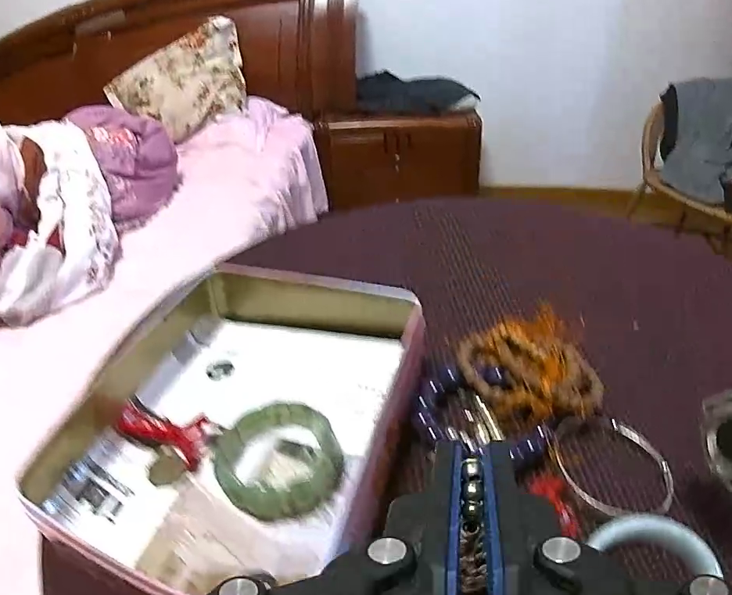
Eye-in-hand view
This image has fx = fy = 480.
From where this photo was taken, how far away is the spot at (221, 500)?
Estimated at 21.3cm.
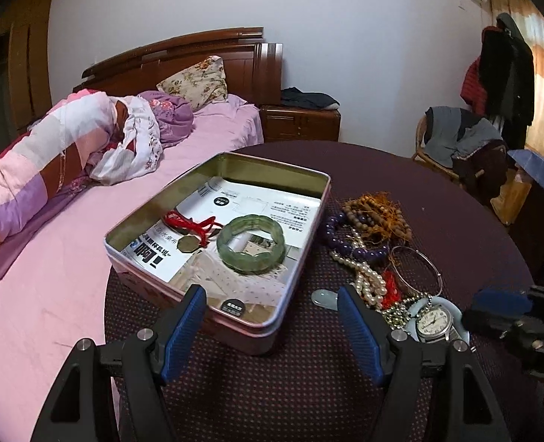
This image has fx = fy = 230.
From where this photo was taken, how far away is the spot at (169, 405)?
Estimated at 10.2cm.
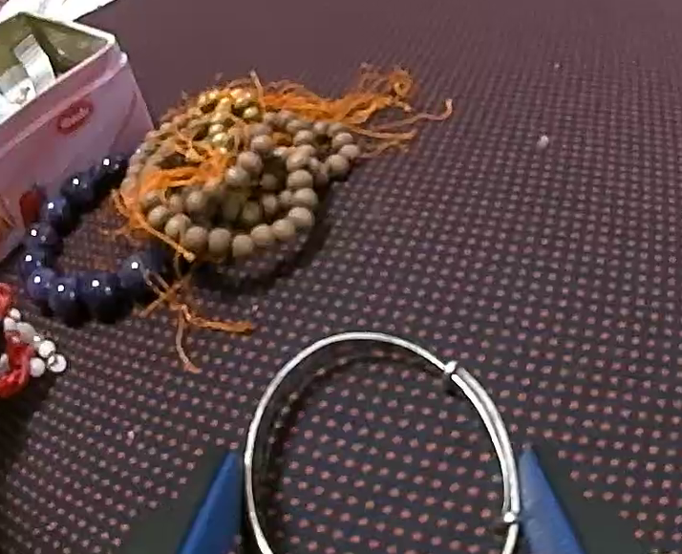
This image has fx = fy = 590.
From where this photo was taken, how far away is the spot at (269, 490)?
Estimated at 12.9cm.
